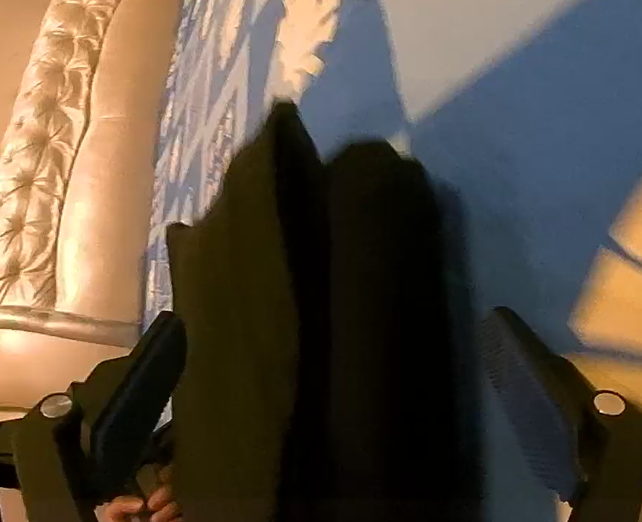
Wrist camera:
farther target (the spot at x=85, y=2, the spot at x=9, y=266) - The spot at x=85, y=2.
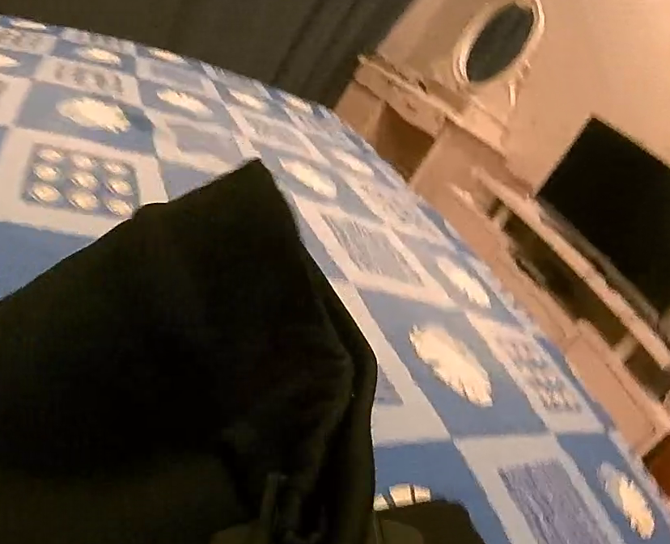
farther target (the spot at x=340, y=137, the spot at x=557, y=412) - The spot at x=340, y=137.
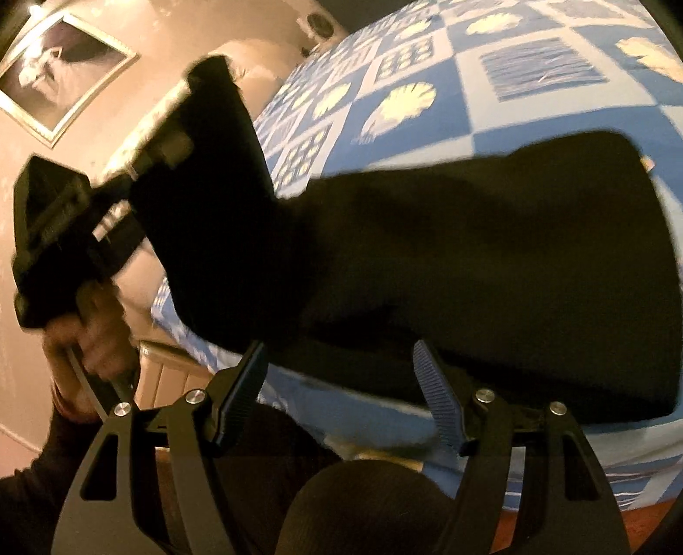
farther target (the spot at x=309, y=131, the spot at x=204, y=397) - The spot at x=309, y=131.
